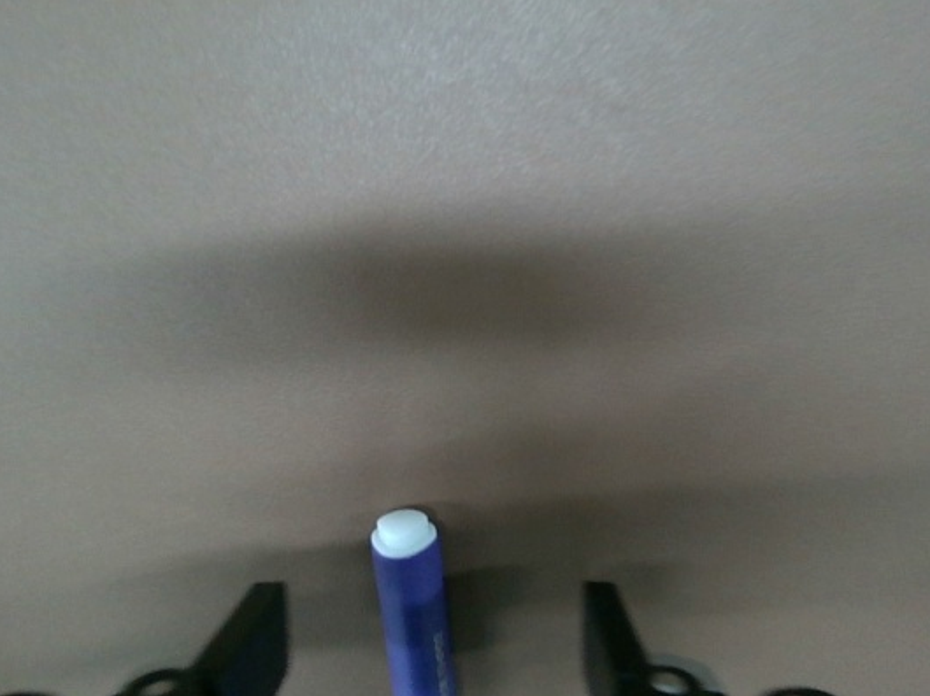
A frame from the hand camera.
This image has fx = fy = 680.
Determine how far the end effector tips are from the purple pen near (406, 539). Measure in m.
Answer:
0.025 m
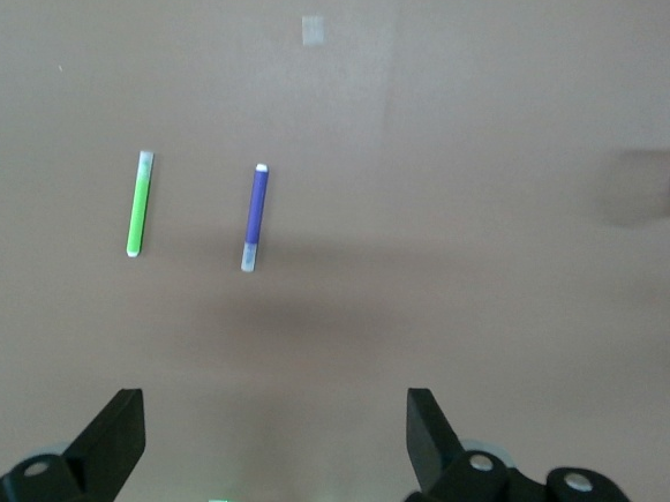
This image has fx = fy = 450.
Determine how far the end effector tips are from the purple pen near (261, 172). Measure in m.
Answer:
0.395 m
